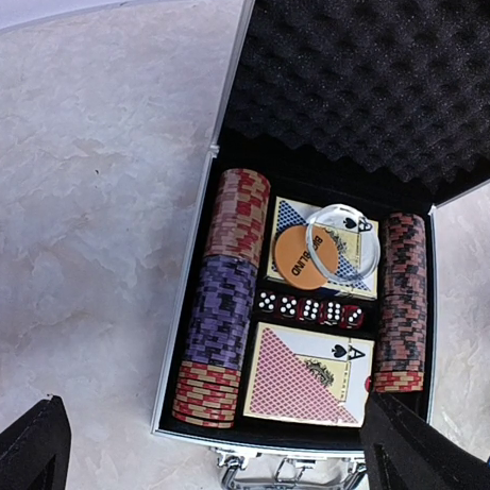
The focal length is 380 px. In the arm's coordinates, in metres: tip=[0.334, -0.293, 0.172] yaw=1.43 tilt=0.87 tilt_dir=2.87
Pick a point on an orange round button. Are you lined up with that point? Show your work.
Orange round button: at (294, 264)
Spot straight below the gripper: (182, 402)
Error right in the image ~ 0.081 m
Error up in the image ~ 0.092 m
Image right, in the arm's axes = (cos(yaw), sin(yaw)) = (cos(1.43), sin(1.43)) = (0.140, 0.990)
Image up, in the arm's axes = (-sin(yaw), cos(yaw)) = (-0.990, 0.140)
Move = error right * image right + error up * image up = 0.081 * (0.140, 0.990) + 0.092 * (-0.990, 0.140) = (-0.080, 0.093) m
Target = tip + move = (0.334, -0.293) + (-0.080, 0.093) = (0.254, -0.200) m
Distance to move = sqrt((-0.080)**2 + 0.093**2) = 0.123 m
Lined up (within 0.02 m)? 0.123 >= 0.02, so no
